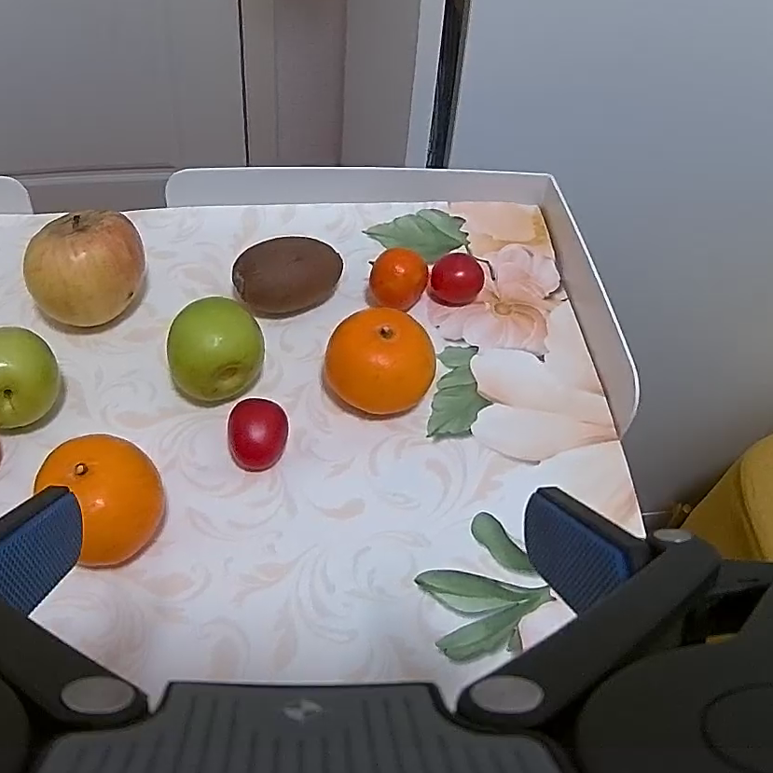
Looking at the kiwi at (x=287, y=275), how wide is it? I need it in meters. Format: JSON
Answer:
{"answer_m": 0.046}
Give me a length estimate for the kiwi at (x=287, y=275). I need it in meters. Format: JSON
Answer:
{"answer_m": 0.066}
